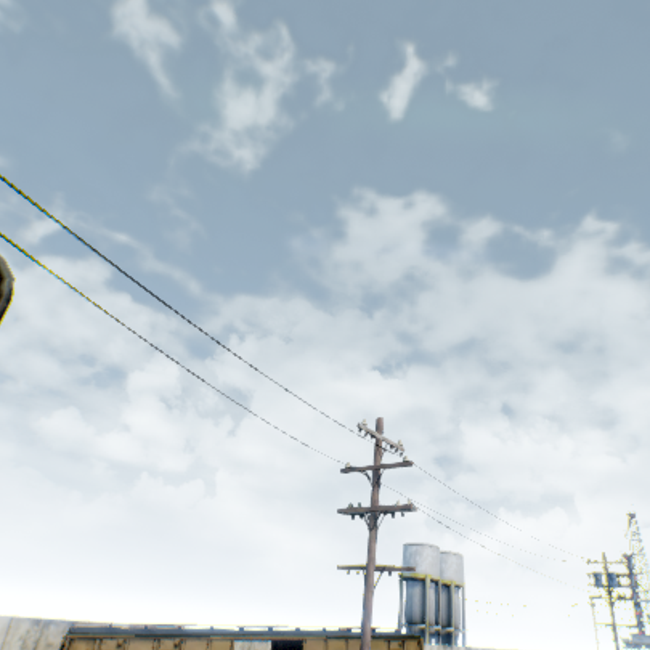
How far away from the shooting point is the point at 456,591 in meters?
56.9

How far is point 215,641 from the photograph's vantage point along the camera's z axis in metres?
17.4

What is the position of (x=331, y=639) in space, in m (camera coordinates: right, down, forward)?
(0.33, 11.65, 18.92)

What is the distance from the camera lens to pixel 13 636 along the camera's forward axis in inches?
768

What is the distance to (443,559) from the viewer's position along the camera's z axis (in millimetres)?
57885

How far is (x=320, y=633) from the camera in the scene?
63.7 feet

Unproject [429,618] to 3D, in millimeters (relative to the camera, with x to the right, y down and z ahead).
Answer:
(10896, 30026, 51574)

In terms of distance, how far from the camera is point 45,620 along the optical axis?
2040 centimetres

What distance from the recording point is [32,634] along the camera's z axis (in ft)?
65.5

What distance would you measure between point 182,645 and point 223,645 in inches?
54.7

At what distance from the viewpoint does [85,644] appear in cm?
1601

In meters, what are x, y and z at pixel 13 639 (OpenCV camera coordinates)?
(-11.27, 11.52, 19.47)

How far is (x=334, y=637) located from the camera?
18928 millimetres
